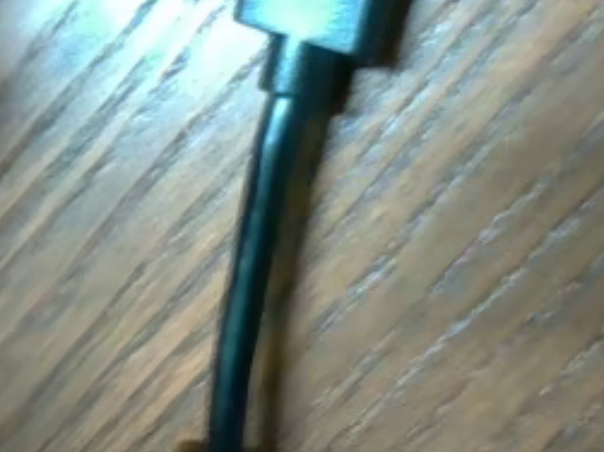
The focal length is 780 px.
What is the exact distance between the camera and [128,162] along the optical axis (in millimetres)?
95

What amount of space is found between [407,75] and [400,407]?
0.132 ft

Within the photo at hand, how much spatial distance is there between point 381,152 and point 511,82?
1.7cm

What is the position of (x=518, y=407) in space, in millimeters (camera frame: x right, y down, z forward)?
(26, 22, 93)

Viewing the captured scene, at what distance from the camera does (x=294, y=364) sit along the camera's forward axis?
97 mm

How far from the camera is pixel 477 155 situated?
0.087 m

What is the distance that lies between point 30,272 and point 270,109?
37 mm

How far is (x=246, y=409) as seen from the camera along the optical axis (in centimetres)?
9.8

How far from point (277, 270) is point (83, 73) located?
3.1 cm

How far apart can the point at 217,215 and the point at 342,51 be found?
25 mm

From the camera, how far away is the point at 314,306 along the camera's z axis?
3.74 inches

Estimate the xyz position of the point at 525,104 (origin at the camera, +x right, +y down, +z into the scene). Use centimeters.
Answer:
(2.5, -1.4, 8.4)

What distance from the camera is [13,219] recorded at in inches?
3.93

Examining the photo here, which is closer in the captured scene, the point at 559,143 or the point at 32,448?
the point at 559,143

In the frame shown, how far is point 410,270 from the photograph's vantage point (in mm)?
91

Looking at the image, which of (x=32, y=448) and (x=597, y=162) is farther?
(x=32, y=448)

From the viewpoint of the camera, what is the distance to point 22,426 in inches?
4.20

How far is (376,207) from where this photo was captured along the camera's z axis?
0.091m

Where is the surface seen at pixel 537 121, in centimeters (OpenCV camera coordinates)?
(2.6, -1.2, 8.5)

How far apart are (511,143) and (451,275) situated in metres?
0.017
